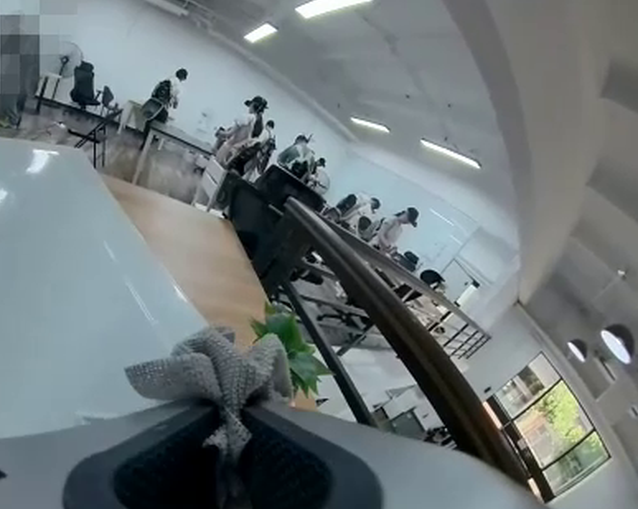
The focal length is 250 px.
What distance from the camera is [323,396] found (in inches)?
96.72

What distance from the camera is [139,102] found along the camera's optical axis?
383.7 cm

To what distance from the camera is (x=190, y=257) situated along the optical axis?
658 mm

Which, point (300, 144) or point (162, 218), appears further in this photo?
point (300, 144)

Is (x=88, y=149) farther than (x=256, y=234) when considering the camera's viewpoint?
Yes

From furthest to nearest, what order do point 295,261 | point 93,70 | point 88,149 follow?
1. point 93,70
2. point 88,149
3. point 295,261

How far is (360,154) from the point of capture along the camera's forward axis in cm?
614.4

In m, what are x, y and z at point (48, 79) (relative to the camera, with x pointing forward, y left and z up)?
(2.335, 4.571, 3.580)

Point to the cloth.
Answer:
(213, 369)

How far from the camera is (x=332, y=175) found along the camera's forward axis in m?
6.571

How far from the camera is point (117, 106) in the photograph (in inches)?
142.79

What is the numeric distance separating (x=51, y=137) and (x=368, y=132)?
6348mm

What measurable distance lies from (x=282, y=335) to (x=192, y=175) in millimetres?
4665

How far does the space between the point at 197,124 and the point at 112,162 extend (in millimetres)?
2705

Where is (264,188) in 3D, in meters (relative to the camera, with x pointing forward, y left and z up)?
(1.118, 0.238, 0.306)

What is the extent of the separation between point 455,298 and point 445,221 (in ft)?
4.802

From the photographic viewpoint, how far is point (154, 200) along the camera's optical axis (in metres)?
0.787

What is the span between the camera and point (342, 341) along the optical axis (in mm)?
2178
